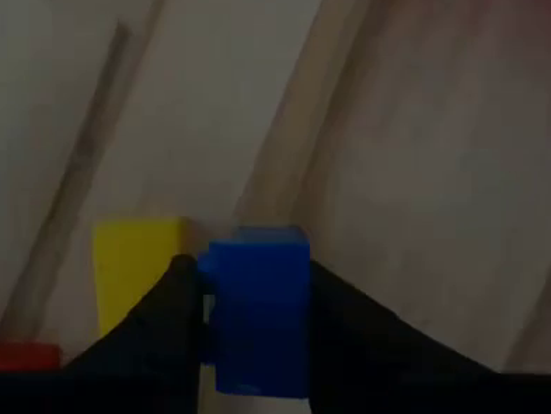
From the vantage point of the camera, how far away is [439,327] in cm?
14.7

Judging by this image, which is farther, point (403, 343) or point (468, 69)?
point (468, 69)

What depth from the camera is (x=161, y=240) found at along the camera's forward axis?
0.120 m

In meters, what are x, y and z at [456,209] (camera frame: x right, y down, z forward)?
(0.053, 0.001, 0.144)

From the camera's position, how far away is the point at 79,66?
132 mm

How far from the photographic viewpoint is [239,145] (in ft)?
0.452

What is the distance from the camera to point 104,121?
0.439 feet

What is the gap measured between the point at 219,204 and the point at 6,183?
68 mm

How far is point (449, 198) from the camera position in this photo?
5.66 inches

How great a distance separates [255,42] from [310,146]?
35 mm

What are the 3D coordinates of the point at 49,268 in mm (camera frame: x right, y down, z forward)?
(-72, 20, 136)

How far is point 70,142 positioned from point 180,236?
1.89 inches

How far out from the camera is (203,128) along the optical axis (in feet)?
0.447

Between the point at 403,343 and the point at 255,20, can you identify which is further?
the point at 255,20

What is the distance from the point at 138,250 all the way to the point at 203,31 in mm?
68

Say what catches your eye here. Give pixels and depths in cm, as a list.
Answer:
- small blue block (261, 277): 9.0 cm
- red block (0, 358): 12.4 cm
- yellow block (136, 268): 12.0 cm

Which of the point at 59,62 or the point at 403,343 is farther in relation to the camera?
the point at 59,62

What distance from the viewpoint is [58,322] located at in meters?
0.137
